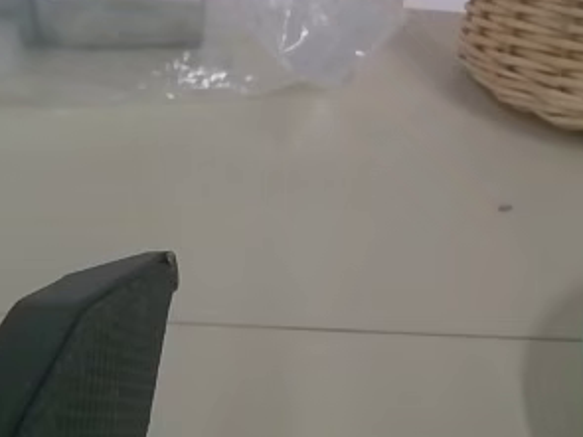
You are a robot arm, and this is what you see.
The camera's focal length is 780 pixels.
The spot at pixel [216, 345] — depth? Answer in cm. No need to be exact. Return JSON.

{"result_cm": 27}

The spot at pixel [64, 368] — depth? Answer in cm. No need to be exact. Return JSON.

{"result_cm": 7}

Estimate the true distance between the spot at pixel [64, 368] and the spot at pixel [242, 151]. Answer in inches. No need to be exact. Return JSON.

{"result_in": 13}

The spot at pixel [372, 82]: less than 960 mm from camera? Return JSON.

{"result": true}

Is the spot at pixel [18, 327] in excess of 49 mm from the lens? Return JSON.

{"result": true}

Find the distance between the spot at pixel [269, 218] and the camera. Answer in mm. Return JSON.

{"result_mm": 352}

